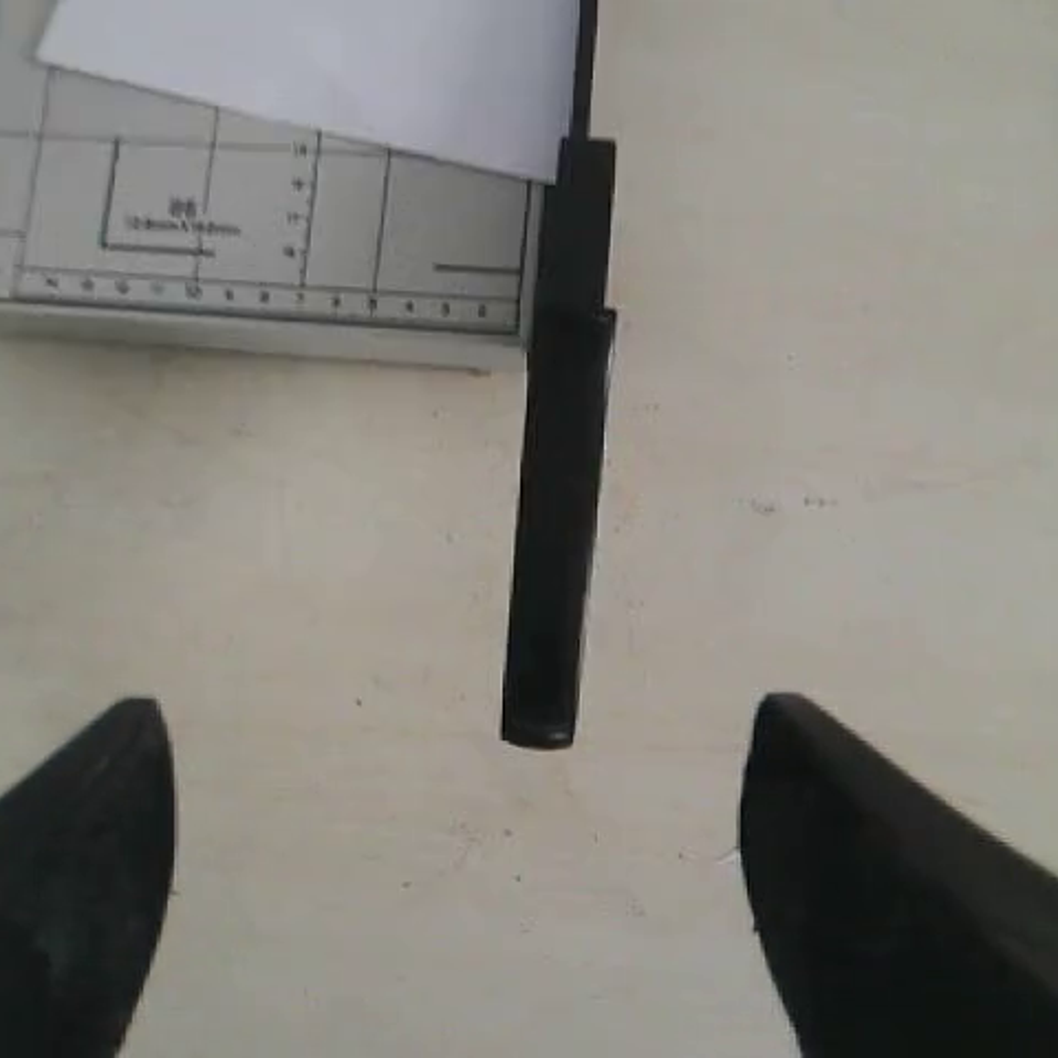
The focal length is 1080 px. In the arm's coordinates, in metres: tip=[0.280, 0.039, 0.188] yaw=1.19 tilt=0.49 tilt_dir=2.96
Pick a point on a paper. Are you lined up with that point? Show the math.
Paper: at (463, 82)
Where the gripper would land: (501, 706)
Error right in the picture: about -0.016 m
Error up in the picture: about 0.165 m
Picture right, in the arm's axes = (cos(yaw), sin(yaw)) = (cos(1.19), sin(1.19)) = (0.372, 0.928)
Picture up, in the arm's axes = (-sin(yaw), cos(yaw)) = (-0.928, 0.372)
Move = error right * picture right + error up * picture up = -0.016 * (0.372, 0.928) + 0.165 * (-0.928, 0.372) = (-0.159, 0.047) m
New position = tip + move = (0.280, 0.039) + (-0.159, 0.047) = (0.121, 0.086) m
Length of the move = sqrt((-0.159)^2 + 0.047^2) = 0.166 m
Lined up (within 0.02 m)? 0.166 >= 0.02, so no
